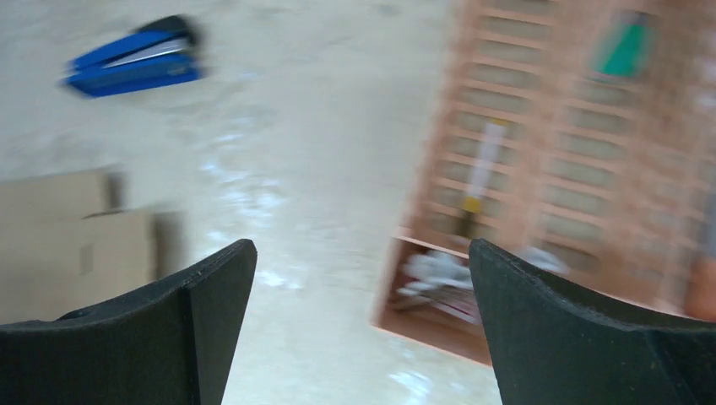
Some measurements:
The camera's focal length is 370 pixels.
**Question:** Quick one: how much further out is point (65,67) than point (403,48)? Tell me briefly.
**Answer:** Looks like 0.076 meters.

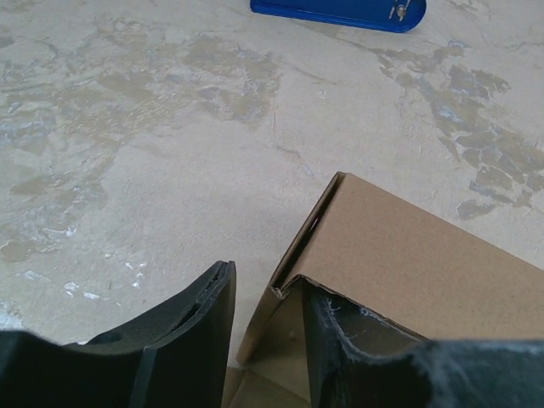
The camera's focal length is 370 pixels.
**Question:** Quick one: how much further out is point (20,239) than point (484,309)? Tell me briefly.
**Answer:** Looks like 0.088 meters.

